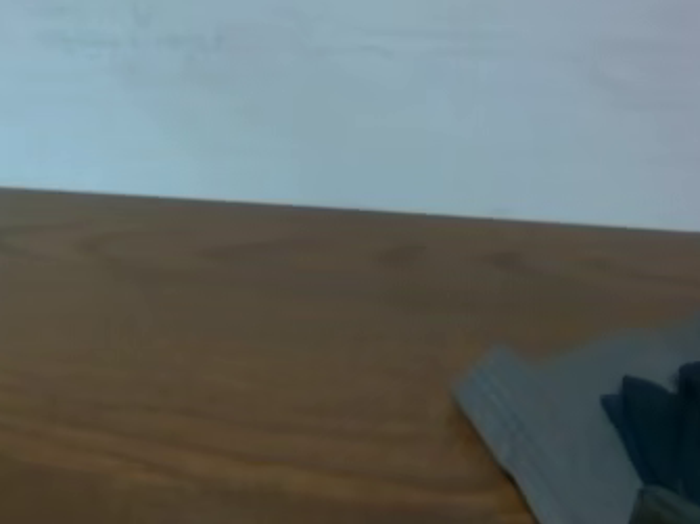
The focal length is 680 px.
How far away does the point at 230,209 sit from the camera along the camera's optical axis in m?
0.60

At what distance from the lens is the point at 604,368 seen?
1.275 feet

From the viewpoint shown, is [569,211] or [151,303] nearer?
[151,303]

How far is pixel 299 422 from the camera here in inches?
14.11

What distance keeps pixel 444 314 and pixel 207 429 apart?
188 mm

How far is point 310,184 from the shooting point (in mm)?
602

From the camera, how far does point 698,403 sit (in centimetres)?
34.9

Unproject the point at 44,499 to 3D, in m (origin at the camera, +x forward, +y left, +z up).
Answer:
(0.298, 0.142, -0.111)

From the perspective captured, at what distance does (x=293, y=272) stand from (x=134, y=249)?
0.424ft

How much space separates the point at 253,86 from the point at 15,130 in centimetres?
22.5

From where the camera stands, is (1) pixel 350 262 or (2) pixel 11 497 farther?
(1) pixel 350 262

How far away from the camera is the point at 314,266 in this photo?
0.51 meters

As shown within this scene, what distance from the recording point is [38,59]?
0.56 m

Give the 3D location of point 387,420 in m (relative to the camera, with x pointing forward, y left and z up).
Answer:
(0.365, -0.019, -0.086)

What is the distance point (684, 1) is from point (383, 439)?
1.321 feet

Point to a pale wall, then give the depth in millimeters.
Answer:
(293,53), 554 millimeters

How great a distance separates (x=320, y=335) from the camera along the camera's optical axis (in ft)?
1.42

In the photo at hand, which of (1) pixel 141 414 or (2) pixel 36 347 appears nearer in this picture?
(1) pixel 141 414
